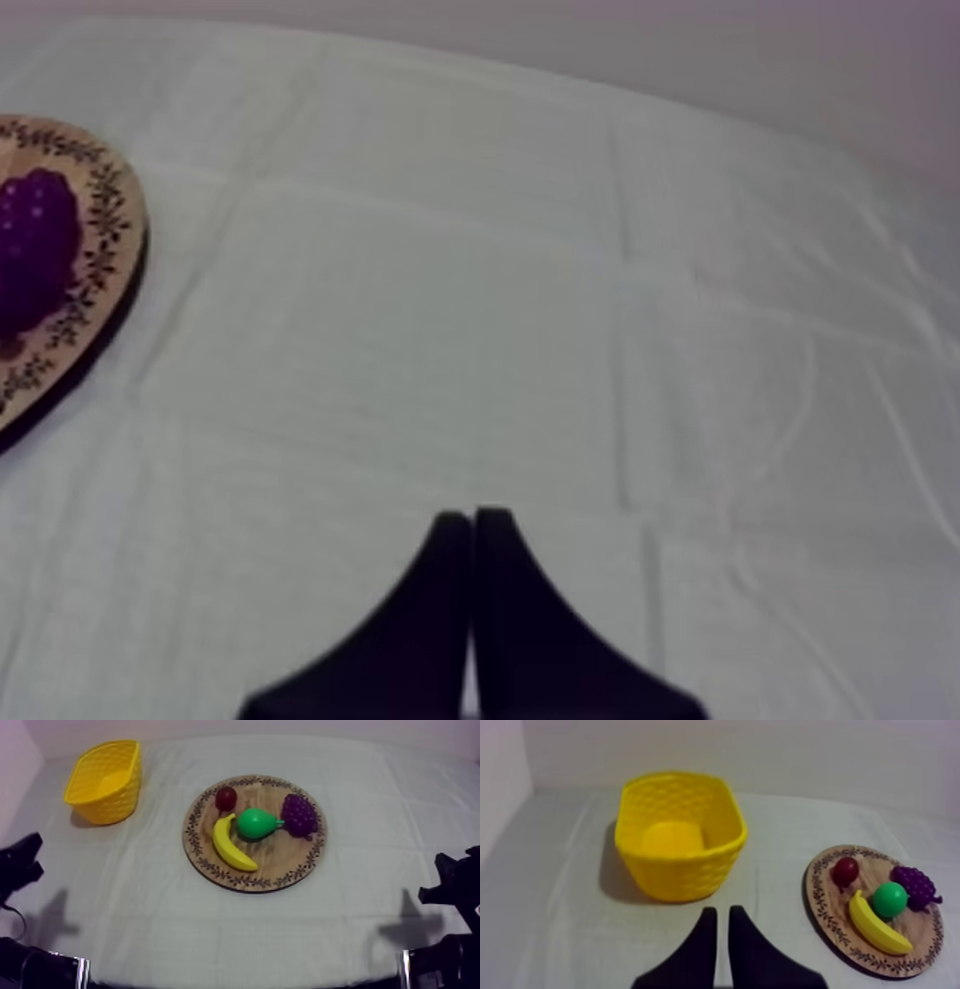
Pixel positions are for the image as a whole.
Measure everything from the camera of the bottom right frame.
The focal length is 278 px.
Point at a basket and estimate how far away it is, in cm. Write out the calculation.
Position in the image: (679, 873)
Opposite edges: (615, 836), (746, 836)
Size in pixels = 746 - 615 = 131 px
Physical size ~ 18.3 cm
Distance from the camera = focal length * physical size / size in pixels = 278 * 18.3 / 131 = 38.8 cm
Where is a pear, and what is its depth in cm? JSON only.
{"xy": [889, 899], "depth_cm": 41.7}
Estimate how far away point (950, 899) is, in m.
0.502
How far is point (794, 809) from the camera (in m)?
0.687
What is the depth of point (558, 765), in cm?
60.5
